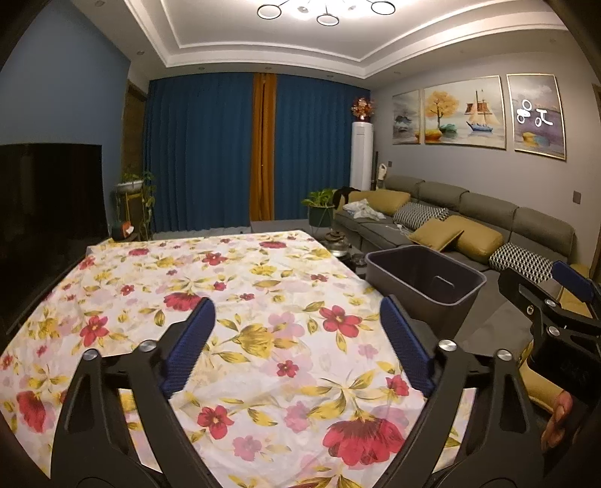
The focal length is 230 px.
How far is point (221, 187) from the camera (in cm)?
319.4
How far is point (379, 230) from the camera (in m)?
2.13
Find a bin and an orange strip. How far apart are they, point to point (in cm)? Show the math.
Bin: pixel (425, 273), depth ~ 54.5 cm
Orange strip: pixel (263, 150), depth ~ 320.4 cm
Offset in the image plane ~ 165.0 cm
Depth offset = 320.4 - 54.5 = 265.9 cm
Total distance = sqrt(offset in the image plane**2 + depth offset**2) = sqrt(165.0**2 + 265.9**2) = 312.9 cm
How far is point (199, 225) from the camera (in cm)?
325.7
